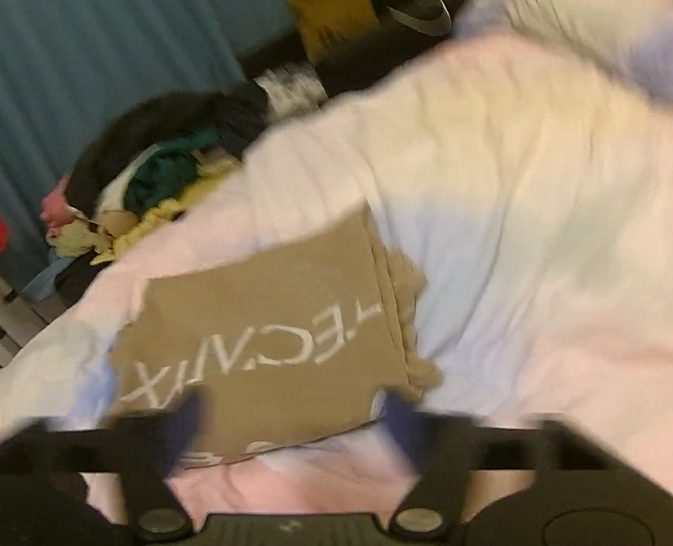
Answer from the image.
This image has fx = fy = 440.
Query: Let me know the depth of the point at x=505, y=177.
Result: It's roughly 39.3 cm from the lens.
Query: is the point at x=146, y=177 more distant from the lens than the point at x=152, y=347
Result: Yes
Query: Please tell me the depth of the point at x=240, y=277 as seen from the camera.
Result: It's about 37.1 cm away.
Query: Measure the point at x=240, y=277 to the point at x=614, y=165, straight line.
Result: My estimate is 36.8 cm.
Query: Relative to the camera, is the point at x=573, y=285 farther off than the point at x=614, y=165?
Result: No
Query: Estimate, in the real 3D scene, the distance from the point at x=146, y=177 to the point at x=505, y=177.
Result: They're about 89.6 cm apart.
Query: Could you estimate how far the point at x=166, y=36 is from the camera?
Result: Looks like 125.0 cm.
